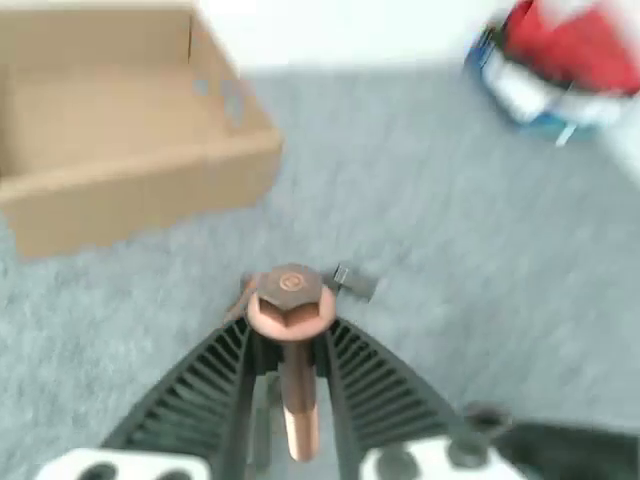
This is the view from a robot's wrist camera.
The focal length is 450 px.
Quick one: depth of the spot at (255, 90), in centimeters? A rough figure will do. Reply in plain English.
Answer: The camera sees the spot at (255, 90) at a depth of 49 cm.
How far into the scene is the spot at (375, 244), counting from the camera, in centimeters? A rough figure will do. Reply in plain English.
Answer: From the lens, the spot at (375, 244) is about 41 cm away.
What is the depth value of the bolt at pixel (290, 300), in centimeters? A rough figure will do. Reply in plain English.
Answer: Measured from the camera, the bolt at pixel (290, 300) is 11 cm away.
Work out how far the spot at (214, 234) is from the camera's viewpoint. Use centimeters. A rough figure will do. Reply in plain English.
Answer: Seen from the camera, the spot at (214, 234) lies at a depth of 37 cm.
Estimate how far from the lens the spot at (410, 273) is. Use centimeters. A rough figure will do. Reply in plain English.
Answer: The camera is separated from the spot at (410, 273) by 40 cm.
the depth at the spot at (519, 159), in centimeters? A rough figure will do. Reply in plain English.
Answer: From the lens, the spot at (519, 159) is about 56 cm away.
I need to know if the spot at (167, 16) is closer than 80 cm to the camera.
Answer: yep
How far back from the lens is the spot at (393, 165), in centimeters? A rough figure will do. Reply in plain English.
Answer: From the viewpoint of this photo, the spot at (393, 165) is 48 cm away.
